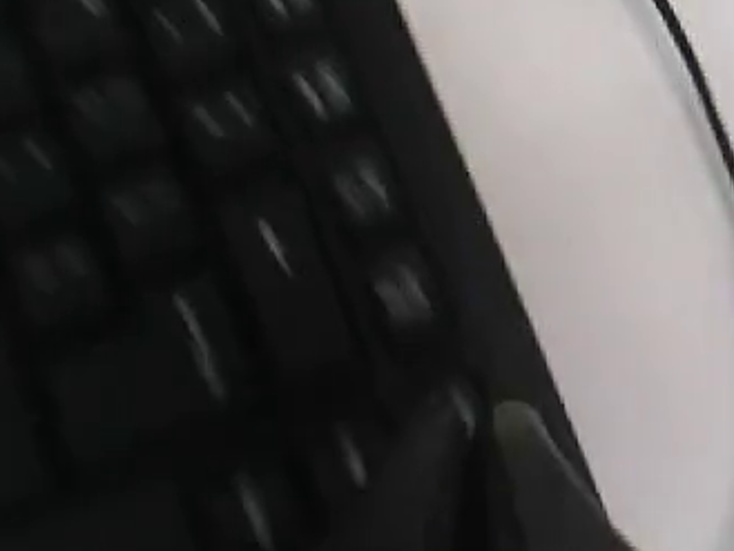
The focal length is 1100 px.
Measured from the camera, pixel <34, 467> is 0.18 m away.
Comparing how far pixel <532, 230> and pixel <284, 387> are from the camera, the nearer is pixel <284, 387>.
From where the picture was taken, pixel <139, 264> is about 0.19 m away.
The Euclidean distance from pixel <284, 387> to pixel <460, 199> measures 0.04 m.
